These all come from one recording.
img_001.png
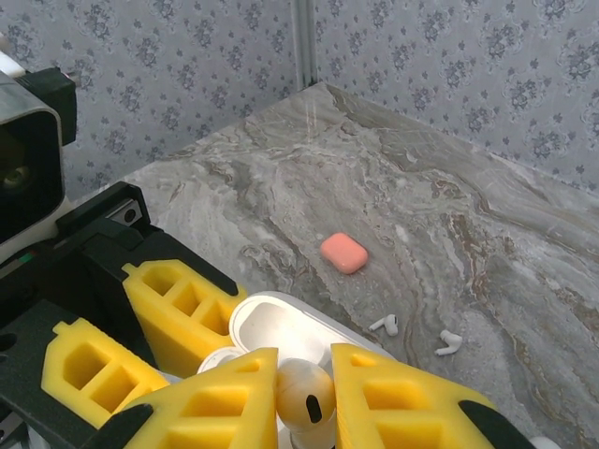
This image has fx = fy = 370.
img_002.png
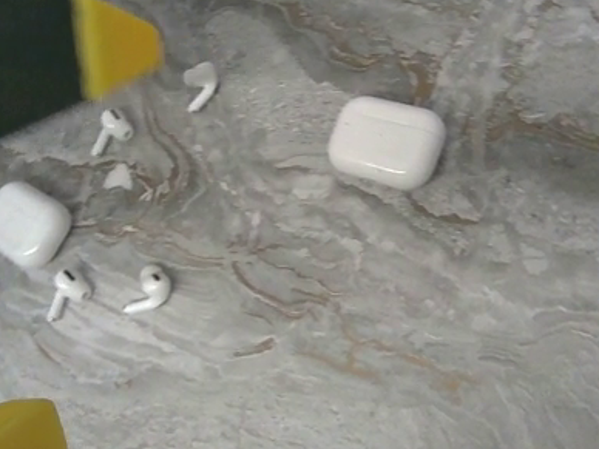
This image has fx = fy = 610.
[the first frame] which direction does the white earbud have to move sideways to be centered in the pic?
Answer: Left
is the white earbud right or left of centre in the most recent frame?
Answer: Left
